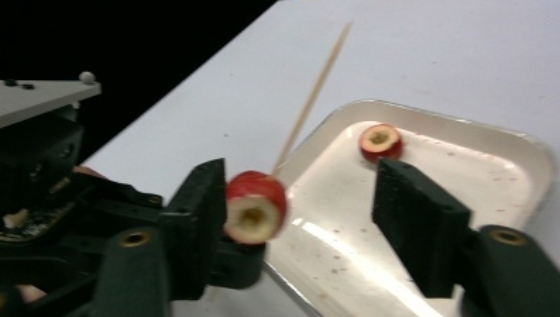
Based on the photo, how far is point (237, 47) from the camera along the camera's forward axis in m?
0.510

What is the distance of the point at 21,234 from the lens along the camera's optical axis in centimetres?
11.8

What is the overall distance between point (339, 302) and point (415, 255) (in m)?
0.108

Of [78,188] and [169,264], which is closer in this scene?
[169,264]

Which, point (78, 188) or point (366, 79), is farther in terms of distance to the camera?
point (366, 79)

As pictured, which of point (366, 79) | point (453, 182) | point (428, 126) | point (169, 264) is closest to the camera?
point (169, 264)

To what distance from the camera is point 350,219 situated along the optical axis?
203 mm

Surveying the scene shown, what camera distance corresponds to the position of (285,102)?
1.102ft

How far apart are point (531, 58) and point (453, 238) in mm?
241

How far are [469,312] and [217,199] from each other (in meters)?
0.066

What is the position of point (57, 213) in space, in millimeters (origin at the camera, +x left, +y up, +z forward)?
(96, -24, 129)

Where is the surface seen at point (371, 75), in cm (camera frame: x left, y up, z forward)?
(-9.0, 8.2, 30.2)

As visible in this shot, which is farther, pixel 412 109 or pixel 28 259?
pixel 412 109

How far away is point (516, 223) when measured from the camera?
0.158 m

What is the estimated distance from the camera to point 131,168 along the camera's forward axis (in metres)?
0.386

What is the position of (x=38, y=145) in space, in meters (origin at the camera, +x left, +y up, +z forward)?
(0.097, 0.005, 0.121)

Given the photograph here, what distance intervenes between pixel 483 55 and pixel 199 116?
0.312 metres

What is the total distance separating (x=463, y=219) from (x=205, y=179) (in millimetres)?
63

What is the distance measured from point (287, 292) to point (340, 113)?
14.7 cm

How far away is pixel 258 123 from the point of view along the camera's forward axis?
331mm

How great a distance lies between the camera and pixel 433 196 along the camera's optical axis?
0.238 ft

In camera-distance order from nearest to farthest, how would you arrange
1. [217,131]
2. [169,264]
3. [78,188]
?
[169,264]
[78,188]
[217,131]

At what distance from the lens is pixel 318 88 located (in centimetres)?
32.7
